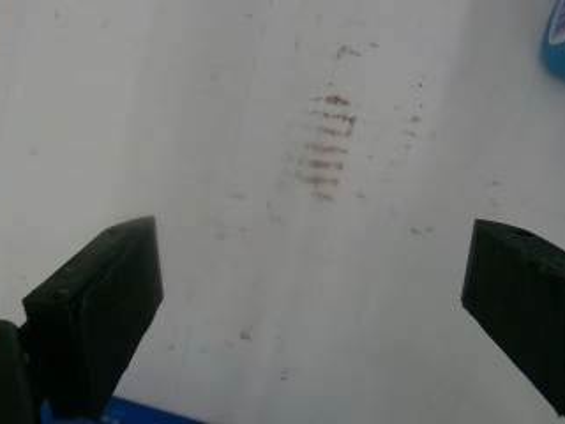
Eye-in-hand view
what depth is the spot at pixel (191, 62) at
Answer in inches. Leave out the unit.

10.7

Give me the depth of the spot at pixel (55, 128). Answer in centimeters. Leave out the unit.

28.3

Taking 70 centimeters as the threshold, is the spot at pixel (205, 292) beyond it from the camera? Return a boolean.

False

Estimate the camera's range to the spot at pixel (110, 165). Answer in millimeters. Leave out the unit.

281

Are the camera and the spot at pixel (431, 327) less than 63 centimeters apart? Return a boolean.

True

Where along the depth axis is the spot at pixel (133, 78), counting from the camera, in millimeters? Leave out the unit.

276

